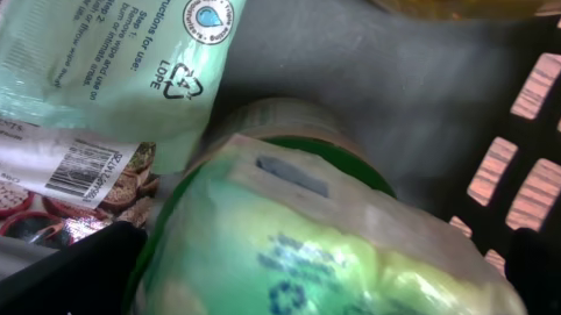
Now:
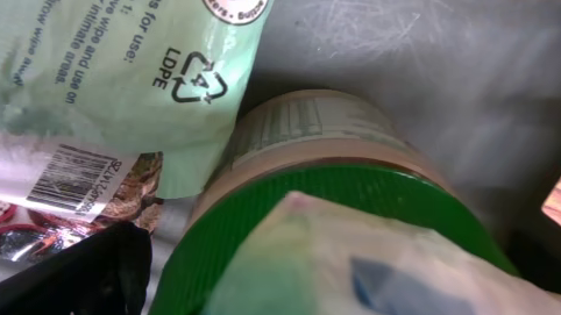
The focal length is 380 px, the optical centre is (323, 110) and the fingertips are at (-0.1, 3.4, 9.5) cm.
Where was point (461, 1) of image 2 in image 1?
[394, 26]
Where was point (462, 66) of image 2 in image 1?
[399, 78]
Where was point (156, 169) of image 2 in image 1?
[149, 163]
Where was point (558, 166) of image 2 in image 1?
[477, 157]
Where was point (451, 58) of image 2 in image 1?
[389, 72]
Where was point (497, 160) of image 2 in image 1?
[432, 155]
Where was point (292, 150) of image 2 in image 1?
[251, 133]
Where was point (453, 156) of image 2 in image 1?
[397, 153]
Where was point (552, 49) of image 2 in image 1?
[471, 62]
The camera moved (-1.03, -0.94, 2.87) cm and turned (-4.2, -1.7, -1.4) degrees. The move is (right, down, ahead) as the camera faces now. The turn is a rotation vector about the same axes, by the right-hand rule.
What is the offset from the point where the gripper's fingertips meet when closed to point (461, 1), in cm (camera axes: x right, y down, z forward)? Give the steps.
Match in image 1: (394, 26)
Lens distortion: small
With the camera's turn undone = (394, 26) rotated by (4.2, 1.7, 1.4) degrees = (410, -2)
Parallax in x = 410 - 461 = -51 px
Pixels from centre = 410 - 323 = 87 px
Depth = (focal length * move right - pixels from centre * move ahead) / parallax = (380 * (-1.03) - 87 * 2.87) / (-51) = (-391.4 - 249.69) / (-51) = -641.09 / (-51) = 12.6 cm
Right of the camera = (x - centre x) * depth / focal length = (461 - 323) * 12.6 / 380 = 4.6 cm
Down from the camera = (y - centre y) * depth / focal length = (1 - 110) * 12.6 / 380 = -3.6 cm
From the fingertips = (right, down, depth) - fingertips = (4.6, -3.6, 12.6) - (-0.1, 3.4, 9.5) = (4.7, -7.0, 3.1) cm
Between the fingers? no
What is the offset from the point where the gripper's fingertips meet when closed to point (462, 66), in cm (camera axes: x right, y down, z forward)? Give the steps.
Match in image 1: (399, 78)
Lens distortion: small
With the camera's turn undone = (399, 78) rotated by (4.2, 1.7, 1.4) degrees = (413, 51)
Parallax in x = 413 - 462 = -49 px
Pixels from centre = 413 - 323 = 90 px
Depth = (focal length * move right - pixels from centre * move ahead) / parallax = (380 * (-1.03) - 90 * 2.87) / (-49) = (-391.4 - 258.3) / (-49) = -649.7 / (-49) = 13.3 cm
Right of the camera = (x - centre x) * depth / focal length = (462 - 323) * 13.3 / 380 = 4.9 cm
Down from the camera = (y - centre y) * depth / focal length = (66 - 110) * 13.3 / 380 = -1.5 cm
From the fingertips = (right, down, depth) - fingertips = (4.9, -1.5, 13.3) - (-0.1, 3.4, 9.5) = (5.0, -4.9, 3.8) cm
Between the fingers? no
